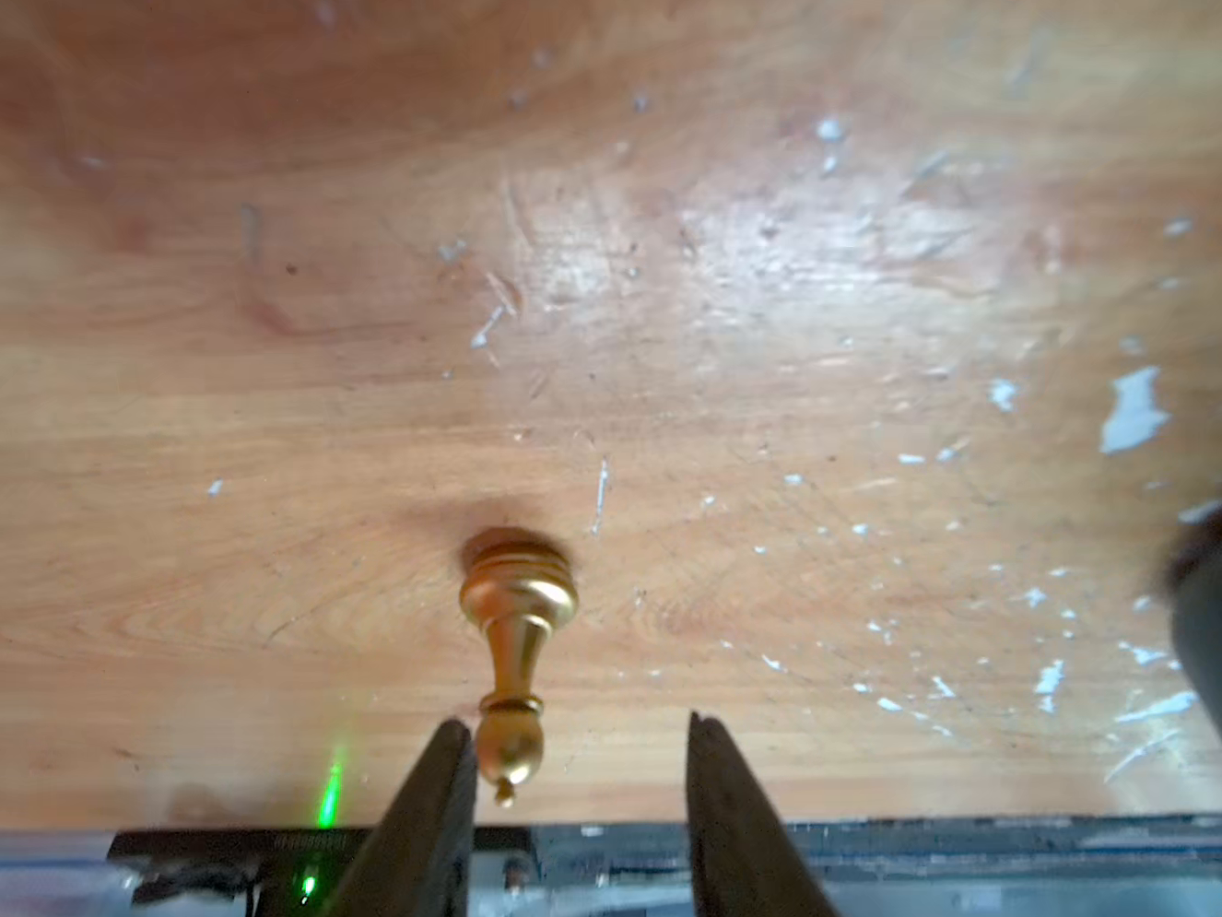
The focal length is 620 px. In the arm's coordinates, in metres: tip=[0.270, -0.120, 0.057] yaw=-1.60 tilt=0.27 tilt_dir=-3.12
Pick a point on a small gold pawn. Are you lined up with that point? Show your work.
Small gold pawn: at (518, 593)
Where the gripper would land: (564, 508)
Offset right in the image: about -0.010 m
Offset up in the image: about -0.017 m
Image right, in the arm's axes = (cos(yaw), sin(yaw)) = (cos(-1.60), sin(-1.60)) = (-0.029, -1.000)
Image up, in the arm's axes = (-sin(yaw), cos(yaw)) = (1.000, -0.029)
Move = offset right * image right + offset up * image up = -0.010 * (-0.029, -1.000) + (-0.017) * (1.000, -0.029) = (-0.017, 0.010) m
Target = tip + move = (0.270, -0.120) + (-0.017, 0.010) = (0.253, -0.110) m
Length of the move = sqrt((-0.017)^2 + 0.010^2) = 0.01972 m
Lined up (within 0.02 m)? 0.01972 < 0.02, so yes
